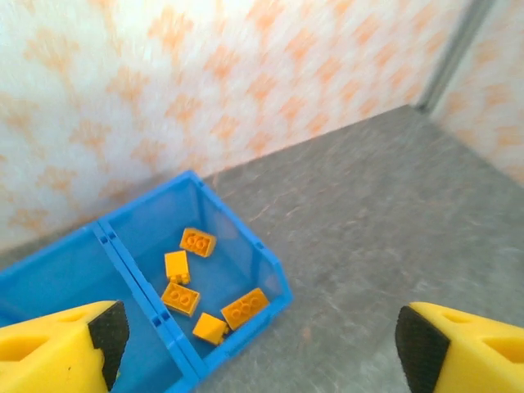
Prompt: Approach-axis distance from fingertips to the blue container at pixel [144, 229], please. Answer in centimeters.
Response: 35.0 centimetres.

Prompt: Measure the sideways offset of the blue container at pixel [144, 229] from the jaws. Answer in centimeters.
Response: 18.1 centimetres to the left.

Prompt: Should the end effector go left or right so it's aligned with the orange lego at pixel [246, 307]?
Response: Left.

